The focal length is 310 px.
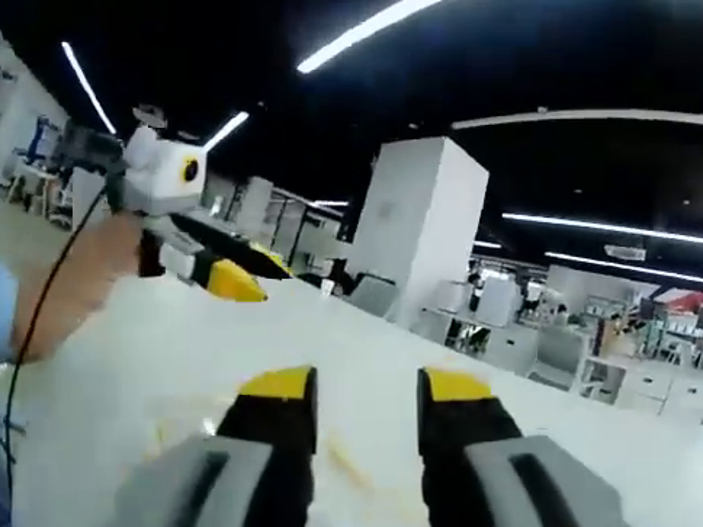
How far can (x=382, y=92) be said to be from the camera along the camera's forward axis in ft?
9.771

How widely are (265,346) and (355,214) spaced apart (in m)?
3.707

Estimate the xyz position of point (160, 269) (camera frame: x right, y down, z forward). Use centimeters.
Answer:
(-20.8, 1.0, 28.7)

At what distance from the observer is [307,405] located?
0.083m

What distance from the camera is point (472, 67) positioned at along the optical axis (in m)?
2.141

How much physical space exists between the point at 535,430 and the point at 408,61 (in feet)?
9.583

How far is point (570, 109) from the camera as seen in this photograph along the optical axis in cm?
201.7

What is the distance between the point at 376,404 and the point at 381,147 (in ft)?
13.329

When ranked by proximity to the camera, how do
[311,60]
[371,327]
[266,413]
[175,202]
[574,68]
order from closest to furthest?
[266,413] → [175,202] → [371,327] → [574,68] → [311,60]

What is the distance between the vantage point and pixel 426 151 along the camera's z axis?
3360mm

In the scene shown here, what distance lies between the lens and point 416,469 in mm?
326

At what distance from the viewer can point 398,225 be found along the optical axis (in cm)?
341.6

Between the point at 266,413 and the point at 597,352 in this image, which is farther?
the point at 597,352

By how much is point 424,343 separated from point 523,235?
5.135m

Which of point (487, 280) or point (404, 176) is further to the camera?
point (404, 176)

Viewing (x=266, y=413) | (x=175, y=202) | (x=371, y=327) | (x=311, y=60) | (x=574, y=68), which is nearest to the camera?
(x=266, y=413)

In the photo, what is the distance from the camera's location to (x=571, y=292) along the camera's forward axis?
5290 millimetres

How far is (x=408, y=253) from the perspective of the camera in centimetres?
319.8

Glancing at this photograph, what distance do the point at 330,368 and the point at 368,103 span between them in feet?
11.131

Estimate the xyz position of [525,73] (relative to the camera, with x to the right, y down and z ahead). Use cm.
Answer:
(147.6, -160.4, 193.1)

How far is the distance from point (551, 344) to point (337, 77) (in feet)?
10.745

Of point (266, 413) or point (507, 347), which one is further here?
point (507, 347)

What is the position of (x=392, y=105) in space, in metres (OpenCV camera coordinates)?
(0.463, -1.810, 3.156)
